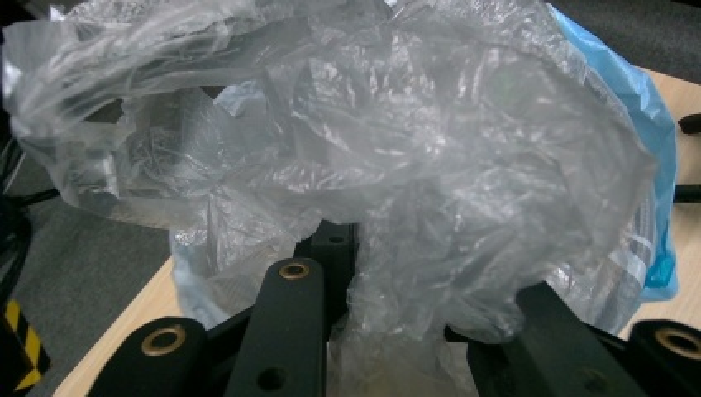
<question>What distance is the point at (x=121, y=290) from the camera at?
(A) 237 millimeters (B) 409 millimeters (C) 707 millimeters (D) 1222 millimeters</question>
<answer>D</answer>
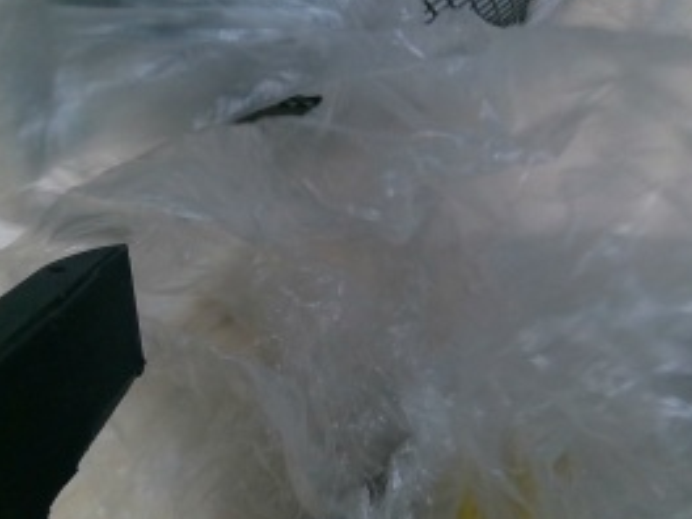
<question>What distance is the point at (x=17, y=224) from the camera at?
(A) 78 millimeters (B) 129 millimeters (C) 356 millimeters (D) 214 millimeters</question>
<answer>B</answer>
